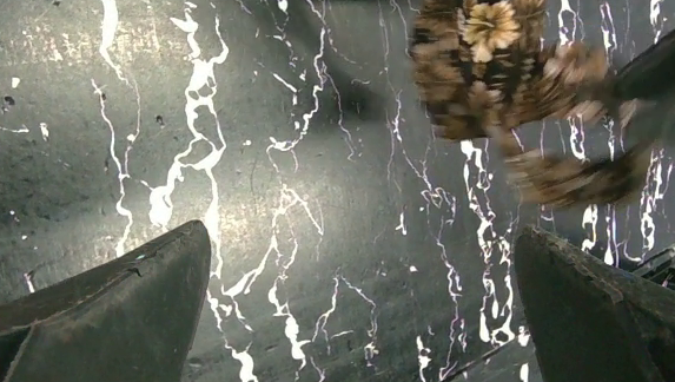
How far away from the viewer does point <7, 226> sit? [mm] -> 239 mm
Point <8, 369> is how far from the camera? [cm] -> 7.0 cm
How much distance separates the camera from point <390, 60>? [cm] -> 33.3 cm
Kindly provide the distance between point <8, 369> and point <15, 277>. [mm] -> 203 mm
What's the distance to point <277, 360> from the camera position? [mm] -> 318 mm
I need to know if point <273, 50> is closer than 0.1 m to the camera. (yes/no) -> no
